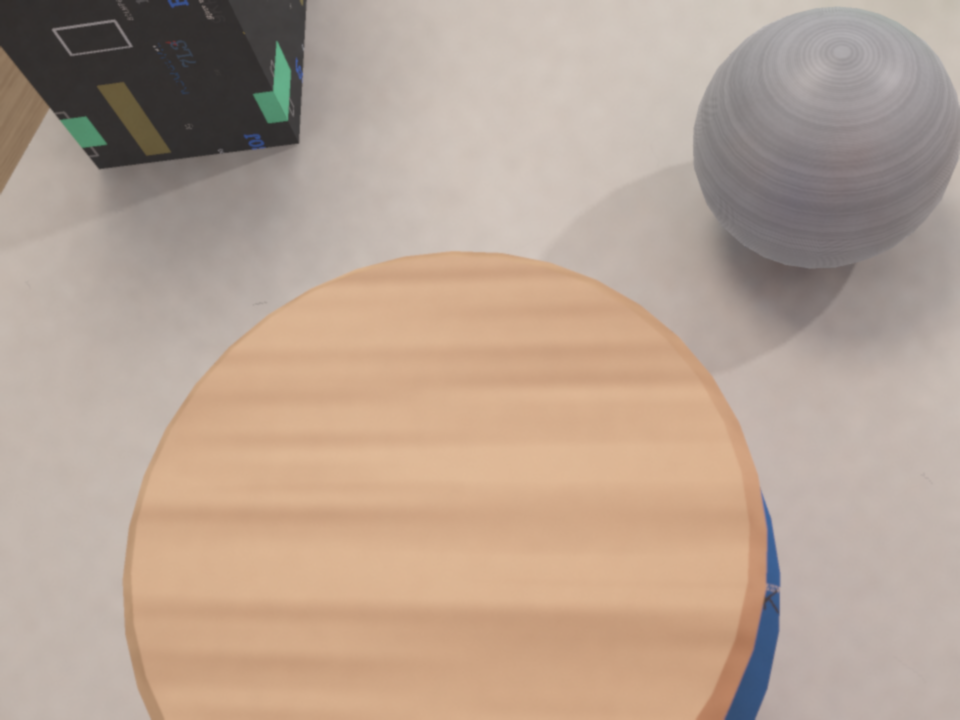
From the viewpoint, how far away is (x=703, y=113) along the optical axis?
0.267 meters

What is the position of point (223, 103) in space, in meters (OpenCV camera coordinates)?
(-0.080, -0.080, 0.323)

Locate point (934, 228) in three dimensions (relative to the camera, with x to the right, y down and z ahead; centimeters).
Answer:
(12.9, -3.7, 29.4)

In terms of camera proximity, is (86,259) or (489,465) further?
(86,259)

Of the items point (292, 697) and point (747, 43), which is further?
point (747, 43)

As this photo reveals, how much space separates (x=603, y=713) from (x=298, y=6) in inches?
12.12

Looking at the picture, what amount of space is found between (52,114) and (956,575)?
322 millimetres

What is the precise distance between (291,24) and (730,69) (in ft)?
0.517

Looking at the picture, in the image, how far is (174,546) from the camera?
120 mm

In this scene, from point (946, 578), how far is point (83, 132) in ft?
0.930

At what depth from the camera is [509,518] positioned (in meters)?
0.115

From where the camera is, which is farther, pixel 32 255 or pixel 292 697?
pixel 32 255

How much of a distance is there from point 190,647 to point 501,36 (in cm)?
27.7

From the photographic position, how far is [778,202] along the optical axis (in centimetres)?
25.2

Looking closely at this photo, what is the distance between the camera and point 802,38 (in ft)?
0.816

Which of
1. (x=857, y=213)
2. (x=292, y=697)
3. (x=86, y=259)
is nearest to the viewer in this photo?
(x=292, y=697)

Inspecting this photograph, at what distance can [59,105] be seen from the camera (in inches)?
12.64

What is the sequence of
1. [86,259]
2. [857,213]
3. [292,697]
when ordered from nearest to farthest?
1. [292,697]
2. [857,213]
3. [86,259]

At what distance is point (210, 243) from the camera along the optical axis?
331 mm

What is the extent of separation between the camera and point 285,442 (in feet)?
0.405

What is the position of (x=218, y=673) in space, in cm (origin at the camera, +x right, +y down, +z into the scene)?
(-2.8, 3.4, 11.2)

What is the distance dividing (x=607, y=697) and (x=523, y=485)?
2.4cm

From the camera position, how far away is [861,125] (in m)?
0.240
